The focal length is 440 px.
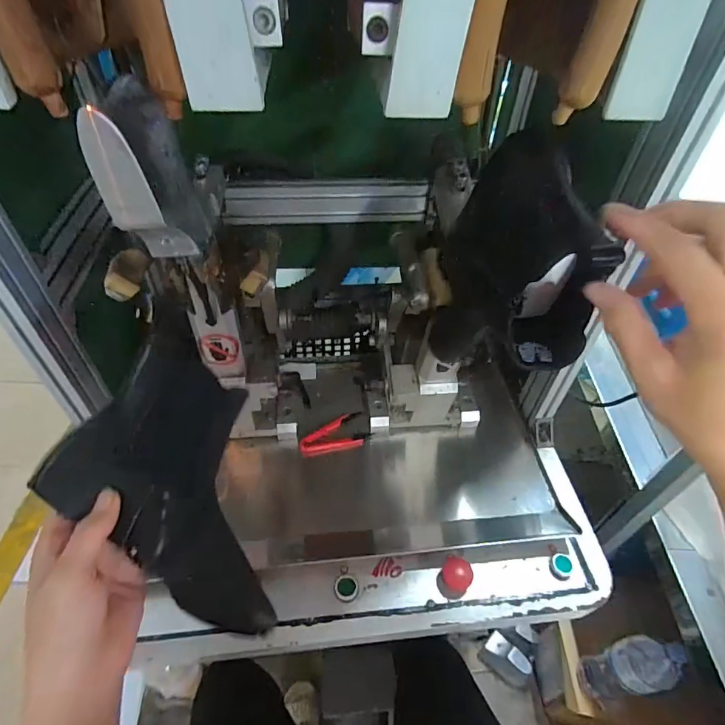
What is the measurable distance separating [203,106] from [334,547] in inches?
25.91

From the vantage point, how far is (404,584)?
576 mm

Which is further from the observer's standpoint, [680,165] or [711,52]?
[680,165]

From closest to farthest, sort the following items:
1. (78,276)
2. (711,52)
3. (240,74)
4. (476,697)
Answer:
(240,74), (711,52), (78,276), (476,697)

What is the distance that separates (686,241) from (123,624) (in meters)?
0.380

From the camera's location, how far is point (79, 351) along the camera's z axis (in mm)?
570

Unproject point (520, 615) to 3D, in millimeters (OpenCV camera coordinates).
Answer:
(194, 312, 547)

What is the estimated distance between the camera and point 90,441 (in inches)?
12.78

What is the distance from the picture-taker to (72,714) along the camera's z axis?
0.799 ft

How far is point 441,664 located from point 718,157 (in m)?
0.853

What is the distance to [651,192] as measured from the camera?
17.69 inches

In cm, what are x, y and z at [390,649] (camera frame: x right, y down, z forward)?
(6.8, 68.1, 105.6)

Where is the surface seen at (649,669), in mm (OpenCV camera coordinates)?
(543, 582, 841)

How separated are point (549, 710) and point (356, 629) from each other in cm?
91.8

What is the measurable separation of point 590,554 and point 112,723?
566mm

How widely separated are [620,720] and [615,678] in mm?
219

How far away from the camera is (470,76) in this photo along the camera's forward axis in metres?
0.296

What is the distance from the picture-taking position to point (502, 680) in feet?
3.651

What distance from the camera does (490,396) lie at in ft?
2.534

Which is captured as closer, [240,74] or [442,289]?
[240,74]

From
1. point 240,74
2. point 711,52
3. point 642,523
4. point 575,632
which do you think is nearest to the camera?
point 240,74

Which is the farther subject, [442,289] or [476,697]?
[476,697]

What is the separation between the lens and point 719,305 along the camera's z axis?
20.3 centimetres
